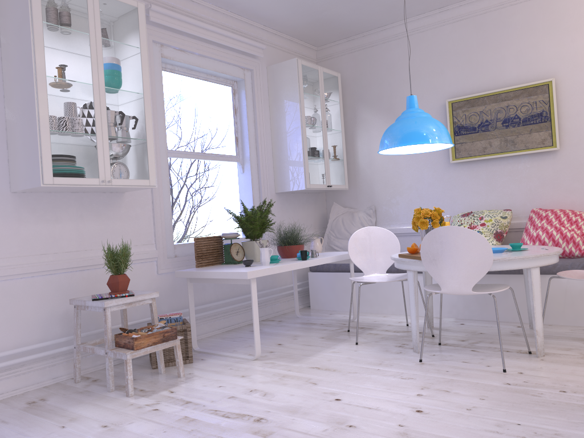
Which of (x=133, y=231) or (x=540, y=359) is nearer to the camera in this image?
(x=540, y=359)

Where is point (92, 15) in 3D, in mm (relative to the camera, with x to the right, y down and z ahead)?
(-1278, -1307, 3243)

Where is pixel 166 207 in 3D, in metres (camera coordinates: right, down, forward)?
(-1.03, -0.10, 4.17)

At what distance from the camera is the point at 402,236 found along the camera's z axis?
5.42 meters

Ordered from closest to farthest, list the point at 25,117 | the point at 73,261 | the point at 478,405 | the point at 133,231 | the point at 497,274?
the point at 478,405 → the point at 25,117 → the point at 73,261 → the point at 133,231 → the point at 497,274

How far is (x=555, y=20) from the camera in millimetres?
4460

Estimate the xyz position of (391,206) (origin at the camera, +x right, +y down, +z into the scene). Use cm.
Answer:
(108, -13, 549)

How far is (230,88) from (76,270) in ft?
7.95

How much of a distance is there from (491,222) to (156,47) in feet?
10.7

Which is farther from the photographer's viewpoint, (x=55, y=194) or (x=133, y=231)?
(x=133, y=231)

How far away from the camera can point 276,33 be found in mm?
5309

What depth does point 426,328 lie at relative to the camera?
404cm

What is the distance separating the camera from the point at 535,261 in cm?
308

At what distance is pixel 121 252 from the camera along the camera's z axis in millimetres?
3175

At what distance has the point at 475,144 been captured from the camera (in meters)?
4.86

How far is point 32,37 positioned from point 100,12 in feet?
1.72

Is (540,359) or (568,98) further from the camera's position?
(568,98)

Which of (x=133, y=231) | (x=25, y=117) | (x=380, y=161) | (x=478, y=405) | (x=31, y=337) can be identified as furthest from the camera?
(x=380, y=161)

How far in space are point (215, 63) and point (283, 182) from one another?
52.6 inches

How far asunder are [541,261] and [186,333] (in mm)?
2360

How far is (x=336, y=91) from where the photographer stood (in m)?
5.57

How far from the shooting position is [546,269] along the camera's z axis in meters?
3.88

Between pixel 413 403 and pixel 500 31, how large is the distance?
3.74m
